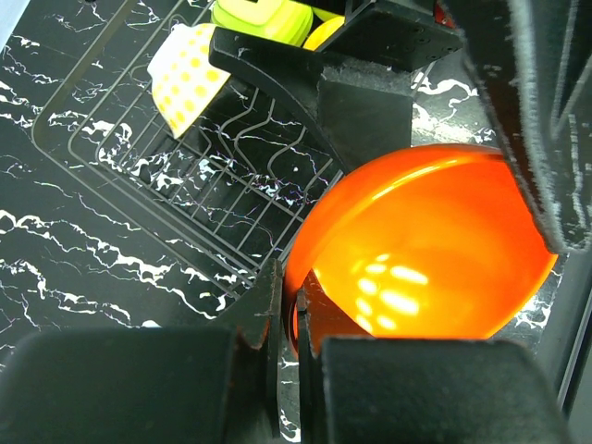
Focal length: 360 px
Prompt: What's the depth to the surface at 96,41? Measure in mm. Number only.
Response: 442

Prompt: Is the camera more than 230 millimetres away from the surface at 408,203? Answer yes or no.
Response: No.

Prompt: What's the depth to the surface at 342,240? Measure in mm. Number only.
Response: 153

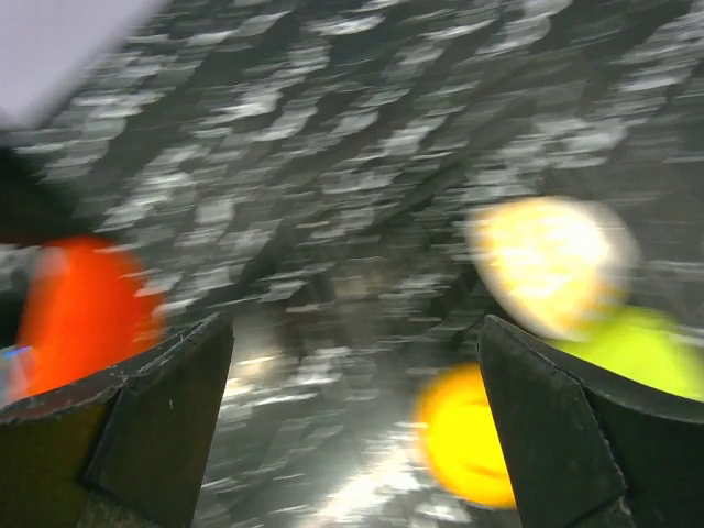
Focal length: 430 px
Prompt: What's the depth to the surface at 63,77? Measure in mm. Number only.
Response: 606

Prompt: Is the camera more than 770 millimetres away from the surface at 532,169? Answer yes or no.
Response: No.

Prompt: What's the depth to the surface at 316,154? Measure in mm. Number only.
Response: 480

